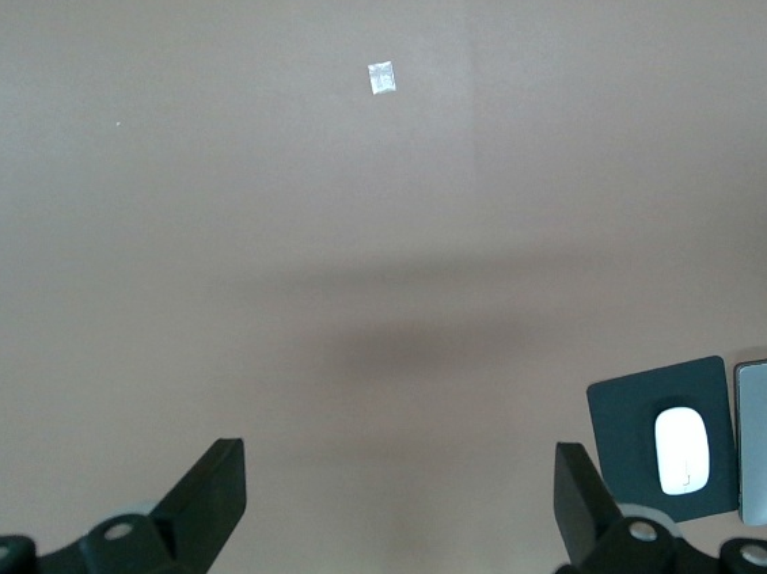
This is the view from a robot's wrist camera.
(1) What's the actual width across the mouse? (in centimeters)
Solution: About 6 centimeters.
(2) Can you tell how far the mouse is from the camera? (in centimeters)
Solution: About 61 centimeters.
